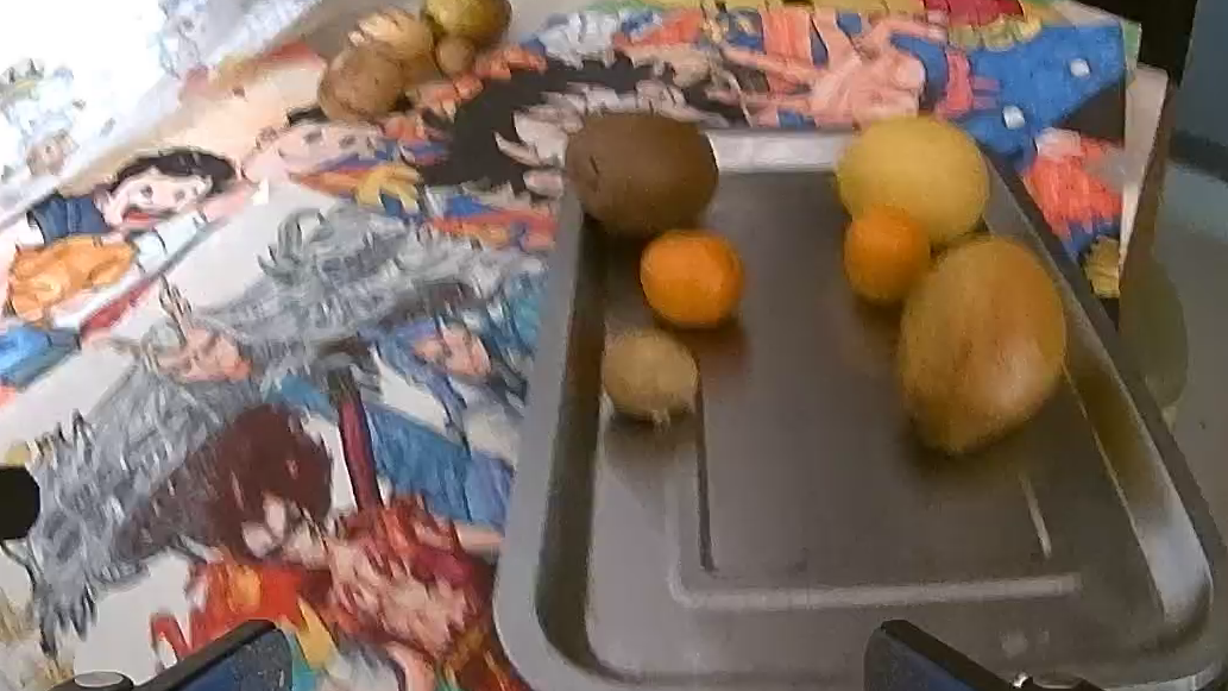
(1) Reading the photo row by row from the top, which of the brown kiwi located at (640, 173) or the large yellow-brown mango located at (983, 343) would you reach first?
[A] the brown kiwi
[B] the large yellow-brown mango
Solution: A
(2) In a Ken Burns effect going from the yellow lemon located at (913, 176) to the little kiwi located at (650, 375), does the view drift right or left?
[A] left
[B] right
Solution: A
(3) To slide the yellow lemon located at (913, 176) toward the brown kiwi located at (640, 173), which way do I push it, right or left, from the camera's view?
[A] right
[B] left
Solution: B
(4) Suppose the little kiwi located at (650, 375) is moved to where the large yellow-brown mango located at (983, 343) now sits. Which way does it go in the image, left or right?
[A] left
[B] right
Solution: B
